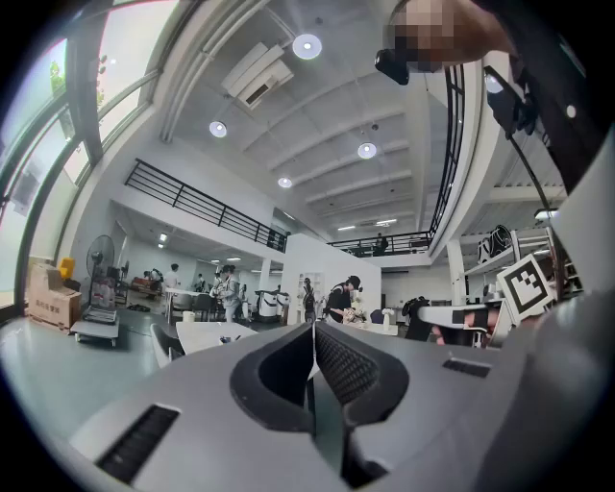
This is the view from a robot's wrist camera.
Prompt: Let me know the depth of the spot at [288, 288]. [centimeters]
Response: 541.0 centimeters, roughly.

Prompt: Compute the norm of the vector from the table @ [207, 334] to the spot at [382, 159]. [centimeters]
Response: Estimated: 675.5 centimeters.

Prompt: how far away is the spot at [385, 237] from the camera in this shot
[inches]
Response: Somewhere near 218.9 inches.

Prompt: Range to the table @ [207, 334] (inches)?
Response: 35.0 inches or so.

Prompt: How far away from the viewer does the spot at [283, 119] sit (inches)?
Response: About 145.4 inches.

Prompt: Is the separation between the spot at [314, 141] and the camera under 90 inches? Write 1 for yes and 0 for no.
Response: 0

